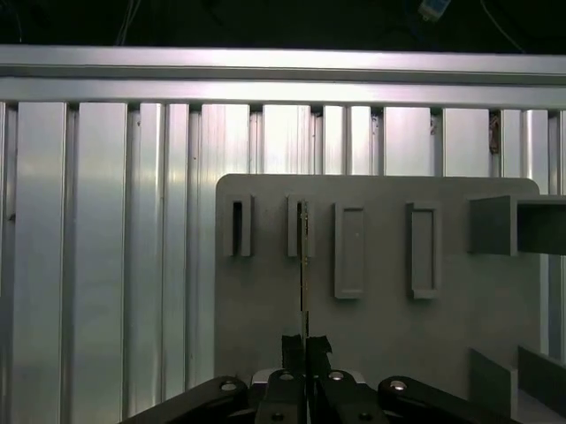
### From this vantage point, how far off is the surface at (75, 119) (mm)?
Around 230 mm.

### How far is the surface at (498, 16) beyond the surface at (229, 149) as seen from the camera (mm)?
Around 848 mm.

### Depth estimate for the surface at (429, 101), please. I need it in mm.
Around 232 mm.

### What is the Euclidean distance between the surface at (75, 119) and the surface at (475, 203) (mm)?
Around 265 mm.

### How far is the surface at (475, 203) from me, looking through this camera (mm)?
Around 217 mm.

